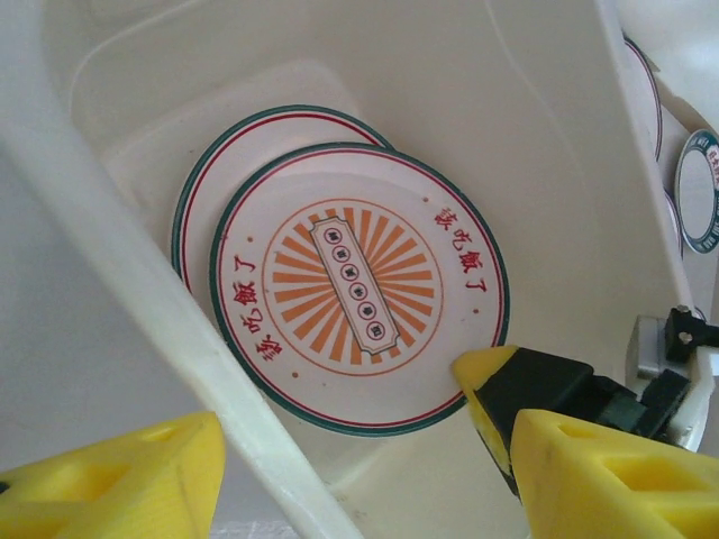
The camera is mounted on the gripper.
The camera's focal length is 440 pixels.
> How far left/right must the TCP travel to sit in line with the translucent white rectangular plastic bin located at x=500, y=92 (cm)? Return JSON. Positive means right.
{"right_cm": 7.8}
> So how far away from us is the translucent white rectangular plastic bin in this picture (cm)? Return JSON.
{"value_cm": 25.3}
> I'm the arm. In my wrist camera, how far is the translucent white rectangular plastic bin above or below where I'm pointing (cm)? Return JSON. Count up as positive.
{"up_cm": 5.4}
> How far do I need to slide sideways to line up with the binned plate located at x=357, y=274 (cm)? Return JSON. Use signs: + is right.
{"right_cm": -0.4}
